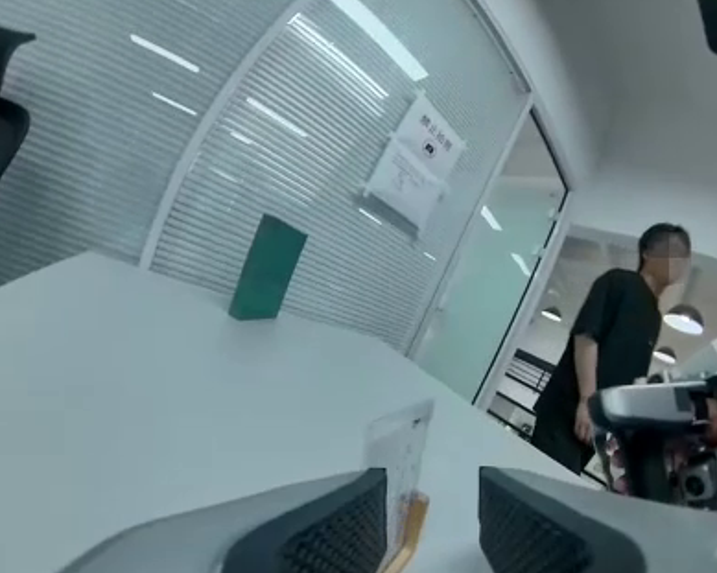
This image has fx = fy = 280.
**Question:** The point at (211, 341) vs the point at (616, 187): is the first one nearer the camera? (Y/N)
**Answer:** Y.

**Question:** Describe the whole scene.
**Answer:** A tilted view shows a white table in a room with striped glass partitions, with a pair of dark ribbed gripper fingers at the bottom edge. A green block-like object stands on the table, and a clear flat piece with a tan base is near the gripper fingers. On the right, a person in dark clothes stands near some equipment, with dome-shaped lamps in the background.

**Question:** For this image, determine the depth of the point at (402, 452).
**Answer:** Roughly 16.1cm.

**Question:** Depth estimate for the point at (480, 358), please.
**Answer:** Roughly 179.7cm.

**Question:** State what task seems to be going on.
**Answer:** Handling a clear flat piece with a gripper.

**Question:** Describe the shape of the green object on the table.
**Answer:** It is an upright rectangular block.

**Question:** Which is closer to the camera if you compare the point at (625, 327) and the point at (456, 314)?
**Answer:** The point at (625, 327).

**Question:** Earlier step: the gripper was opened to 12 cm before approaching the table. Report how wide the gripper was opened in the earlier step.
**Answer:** The gripper was opened to 12 cm.

